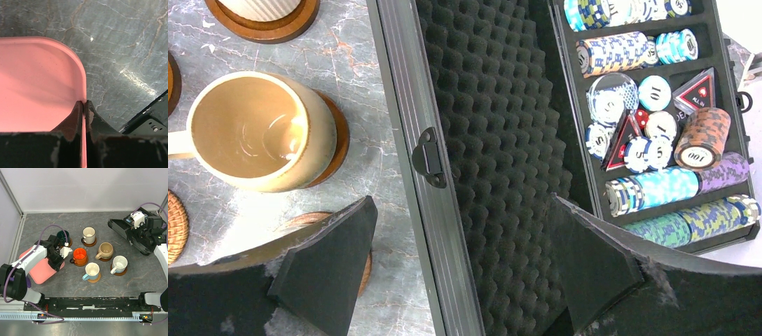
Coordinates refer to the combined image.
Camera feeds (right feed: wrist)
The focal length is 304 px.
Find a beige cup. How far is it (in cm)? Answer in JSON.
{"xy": [259, 129], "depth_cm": 28.4}
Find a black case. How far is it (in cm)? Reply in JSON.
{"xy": [497, 140], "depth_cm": 24.2}
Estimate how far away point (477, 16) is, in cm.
25.6
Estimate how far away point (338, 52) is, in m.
0.333
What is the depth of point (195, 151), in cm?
22.1
